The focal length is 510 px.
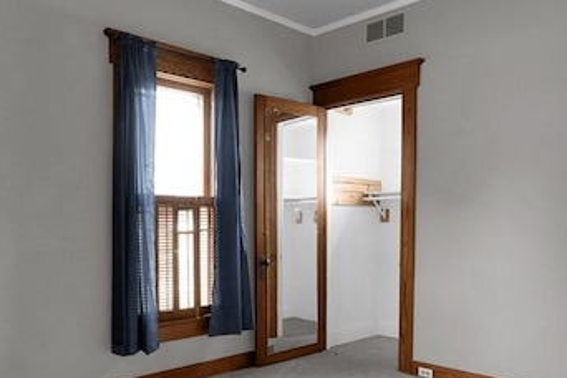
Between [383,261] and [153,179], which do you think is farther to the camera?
[383,261]

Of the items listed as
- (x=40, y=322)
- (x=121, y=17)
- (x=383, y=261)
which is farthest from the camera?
(x=383, y=261)

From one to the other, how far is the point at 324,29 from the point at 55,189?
9.57 ft

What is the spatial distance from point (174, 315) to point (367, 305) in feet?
7.96

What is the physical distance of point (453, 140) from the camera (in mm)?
3996

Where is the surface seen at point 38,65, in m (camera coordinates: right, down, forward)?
(-1.50, -0.75, 3.09)

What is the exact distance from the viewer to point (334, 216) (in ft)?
16.7

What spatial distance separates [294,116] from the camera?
4665 mm

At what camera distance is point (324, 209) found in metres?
4.70

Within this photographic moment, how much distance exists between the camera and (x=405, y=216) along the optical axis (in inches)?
164

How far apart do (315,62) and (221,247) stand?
82.0 inches

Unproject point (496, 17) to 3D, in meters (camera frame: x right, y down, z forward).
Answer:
(1.50, -1.21, 3.83)

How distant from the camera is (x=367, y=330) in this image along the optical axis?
5.36m

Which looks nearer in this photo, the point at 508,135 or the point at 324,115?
the point at 508,135

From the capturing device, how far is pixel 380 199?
18.4 ft

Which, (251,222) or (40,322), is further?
(251,222)

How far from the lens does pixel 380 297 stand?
559 cm

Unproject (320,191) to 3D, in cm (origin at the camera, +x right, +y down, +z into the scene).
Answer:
(33, 3, 469)

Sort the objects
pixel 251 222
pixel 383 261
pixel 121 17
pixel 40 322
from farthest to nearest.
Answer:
pixel 383 261 > pixel 251 222 > pixel 121 17 > pixel 40 322

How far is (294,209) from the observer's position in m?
4.87

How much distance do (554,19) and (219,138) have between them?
240 centimetres

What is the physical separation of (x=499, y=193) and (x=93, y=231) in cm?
281

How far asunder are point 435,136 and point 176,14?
2.18m
